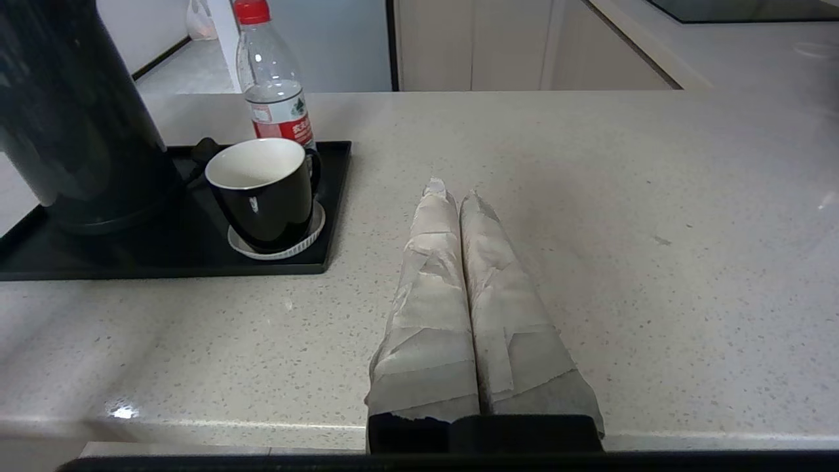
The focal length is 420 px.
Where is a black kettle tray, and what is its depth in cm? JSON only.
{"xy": [175, 246], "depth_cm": 43.8}
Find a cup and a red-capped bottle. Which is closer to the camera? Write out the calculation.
Cup: pixel (275, 189), depth ≈ 37.9 cm
Red-capped bottle: pixel (266, 63), depth ≈ 44.3 cm
Comparison: 37.9 < 44.3
Closer: cup
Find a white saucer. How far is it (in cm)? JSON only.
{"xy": [240, 246], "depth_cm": 43.1}
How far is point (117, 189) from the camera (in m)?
0.45
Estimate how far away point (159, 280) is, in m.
0.41
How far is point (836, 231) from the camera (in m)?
0.46
